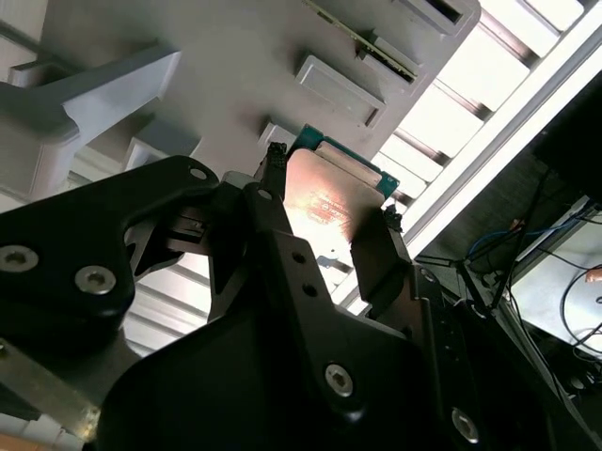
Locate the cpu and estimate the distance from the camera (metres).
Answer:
(331, 193), 0.146 metres

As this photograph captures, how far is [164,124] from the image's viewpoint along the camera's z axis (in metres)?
0.249

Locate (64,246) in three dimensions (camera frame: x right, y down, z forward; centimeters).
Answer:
(-4.4, 0.4, 6.9)

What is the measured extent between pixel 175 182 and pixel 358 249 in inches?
3.15

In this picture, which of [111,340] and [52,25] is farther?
[52,25]

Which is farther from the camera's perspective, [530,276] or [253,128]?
[530,276]

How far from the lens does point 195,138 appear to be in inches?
10.11

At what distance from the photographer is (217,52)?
227mm

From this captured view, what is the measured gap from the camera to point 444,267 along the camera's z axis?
1.269 meters

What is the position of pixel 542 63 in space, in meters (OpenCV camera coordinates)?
(0.153, -0.101, 0.232)

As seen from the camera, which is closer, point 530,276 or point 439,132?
point 439,132

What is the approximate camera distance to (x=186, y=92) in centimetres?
24.1

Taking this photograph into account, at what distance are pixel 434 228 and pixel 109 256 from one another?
269 millimetres

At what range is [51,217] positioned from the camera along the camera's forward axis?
0.074m

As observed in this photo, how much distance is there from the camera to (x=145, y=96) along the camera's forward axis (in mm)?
214

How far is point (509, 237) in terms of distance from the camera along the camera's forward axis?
46.67 inches

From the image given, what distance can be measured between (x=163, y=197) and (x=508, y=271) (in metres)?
1.167

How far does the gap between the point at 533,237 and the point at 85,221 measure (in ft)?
3.991
